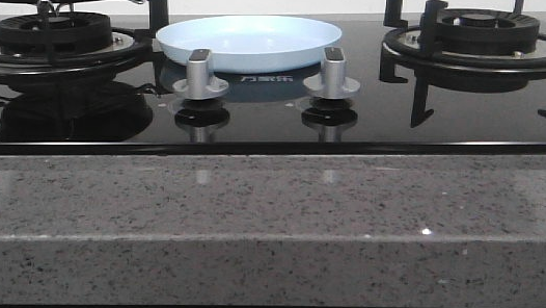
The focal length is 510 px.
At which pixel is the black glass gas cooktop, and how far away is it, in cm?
(337, 105), 36.2 cm
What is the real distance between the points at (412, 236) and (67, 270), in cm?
16.2
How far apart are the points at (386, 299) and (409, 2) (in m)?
0.636
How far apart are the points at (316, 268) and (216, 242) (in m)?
0.048
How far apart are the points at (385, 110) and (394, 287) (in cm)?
62.6
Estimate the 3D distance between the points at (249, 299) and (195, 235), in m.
0.042
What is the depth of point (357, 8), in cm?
77.8
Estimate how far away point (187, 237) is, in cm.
23.6
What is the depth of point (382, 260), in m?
0.238
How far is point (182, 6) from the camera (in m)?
0.788
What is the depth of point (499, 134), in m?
0.852
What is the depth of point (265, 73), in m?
0.441
